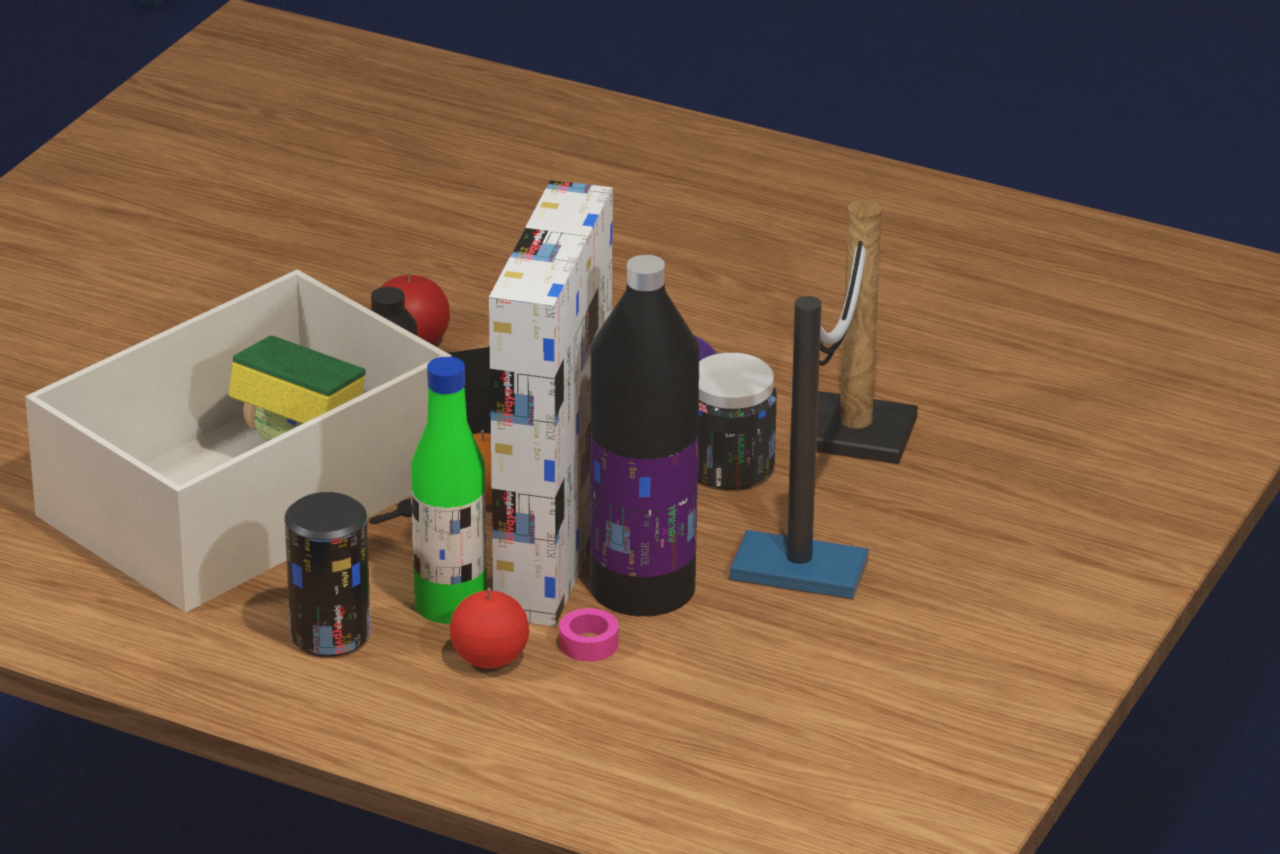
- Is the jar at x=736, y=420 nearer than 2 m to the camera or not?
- no
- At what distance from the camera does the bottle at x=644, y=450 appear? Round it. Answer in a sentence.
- The bottle at x=644, y=450 lies at roughly 3.3 m from the camera.
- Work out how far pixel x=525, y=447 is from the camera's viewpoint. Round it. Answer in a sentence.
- The camera sees pixel x=525, y=447 at a depth of 3.3 m.
